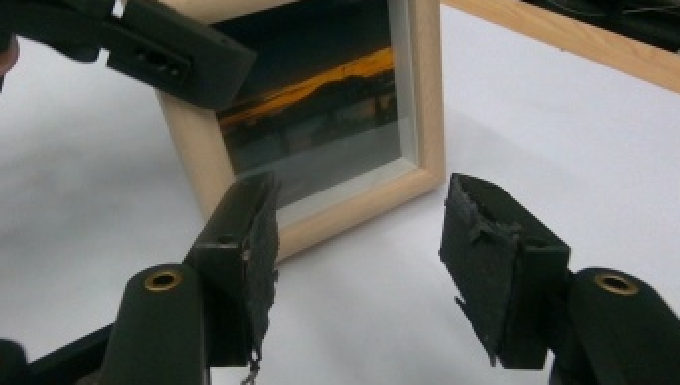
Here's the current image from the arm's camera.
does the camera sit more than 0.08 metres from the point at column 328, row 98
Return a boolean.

true

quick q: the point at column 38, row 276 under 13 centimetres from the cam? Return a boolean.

false

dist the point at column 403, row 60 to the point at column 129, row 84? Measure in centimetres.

20.9 centimetres

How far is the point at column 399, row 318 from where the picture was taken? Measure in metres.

0.187 metres

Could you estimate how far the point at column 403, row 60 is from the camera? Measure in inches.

7.5 inches

